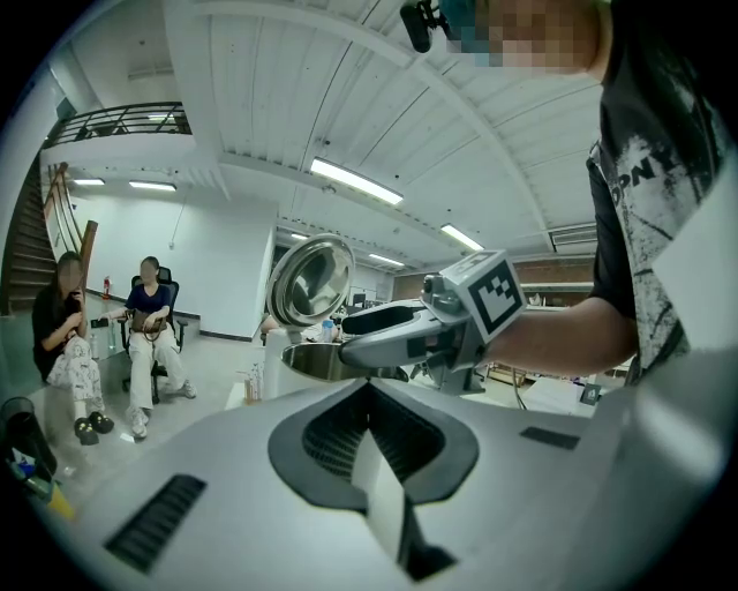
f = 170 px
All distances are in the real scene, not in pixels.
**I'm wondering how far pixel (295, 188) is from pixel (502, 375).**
5.10 m

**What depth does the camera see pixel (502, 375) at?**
2.60 m

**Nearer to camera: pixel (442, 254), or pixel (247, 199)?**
pixel (247, 199)

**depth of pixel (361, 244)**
4.97 m

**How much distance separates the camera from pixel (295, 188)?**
2.69 m

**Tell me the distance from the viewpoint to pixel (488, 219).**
2.68 m

